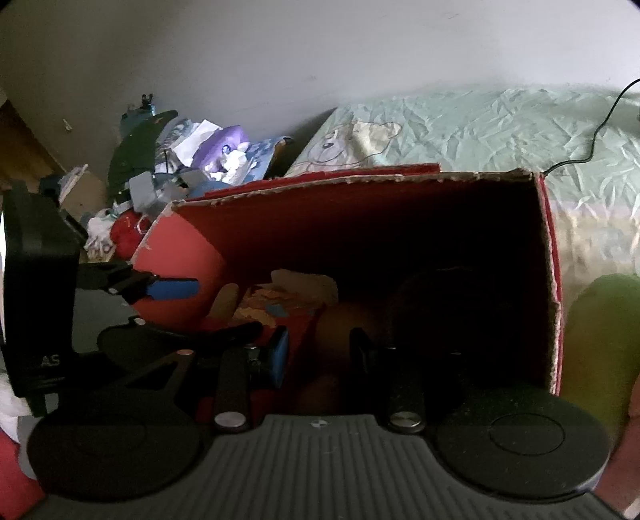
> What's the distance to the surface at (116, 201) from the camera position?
0.649 meters
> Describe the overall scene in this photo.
A black gripper with blue-tipped fingers reaches toward an open red cardboard box with shadowy items inside. Behind it are a pale green, wrinkled cover with a cartoon animal drawing and a cluttered pile of objects against a plain light wall. A green, rounded object sits at the right edge.
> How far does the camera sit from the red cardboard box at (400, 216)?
0.168 meters
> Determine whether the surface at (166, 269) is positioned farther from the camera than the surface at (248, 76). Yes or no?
no
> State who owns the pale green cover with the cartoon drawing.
Can't tell from the photo.
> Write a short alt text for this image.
A black gripper reaches into an open red cardboard box beside a pale green, wrinkled cover.
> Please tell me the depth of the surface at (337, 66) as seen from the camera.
0.506 meters
